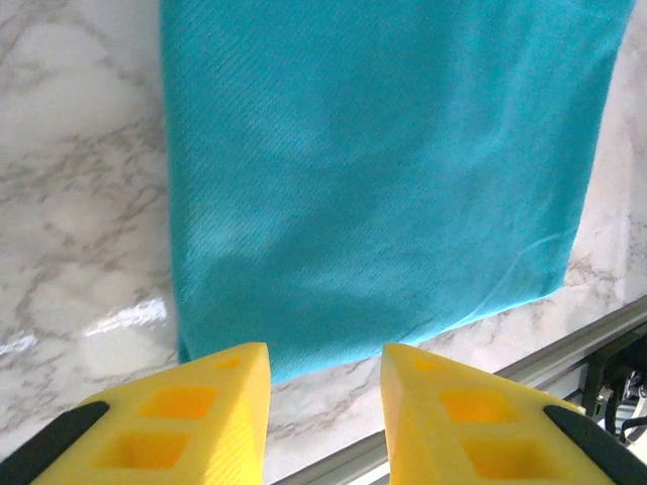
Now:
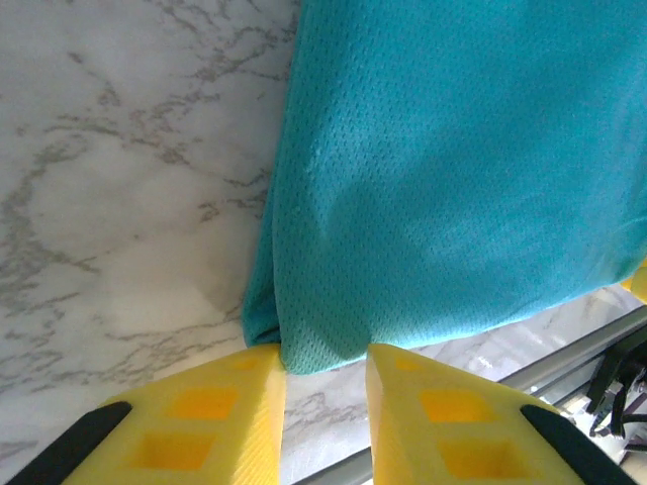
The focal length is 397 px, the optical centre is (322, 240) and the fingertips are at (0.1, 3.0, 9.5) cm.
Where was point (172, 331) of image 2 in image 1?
[130, 372]
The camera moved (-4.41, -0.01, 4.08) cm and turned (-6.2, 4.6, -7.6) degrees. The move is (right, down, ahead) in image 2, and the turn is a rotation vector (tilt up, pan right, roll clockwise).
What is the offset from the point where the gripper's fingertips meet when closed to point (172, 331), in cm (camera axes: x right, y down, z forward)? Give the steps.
Same point in image 1: (130, 372)
Lens distortion: small
Without the rotation = (130, 372) rotated by (6.2, -4.6, 7.6) degrees = (81, 302)
Disparity in x = 81 - 172 = -91 px
Pixels from centre = 81 - 322 = -241 px
Depth = (focal length · move right - pixels from centre · move ahead) / disparity = (397 · (-4.41) - (-241) · 4.08) / (-91) = (-1750.77 - (-983.28)) / (-91) = -767.49 / (-91) = 8.4 cm
Right of the camera = (x - centre x) · depth / focal length = (172 - 322) · 8.4 / 397 = -3.2 cm
Down from the camera = (y - centre y) · depth / focal length = (331 - 240) · 8.4 / 397 = 1.9 cm
Offset = (right, down, depth) - fingertips = (-3.2, 1.9, 8.4) - (0.1, 3.0, 9.5) = (-3.3, -1.1, -1.1) cm
Between the fingers? maybe
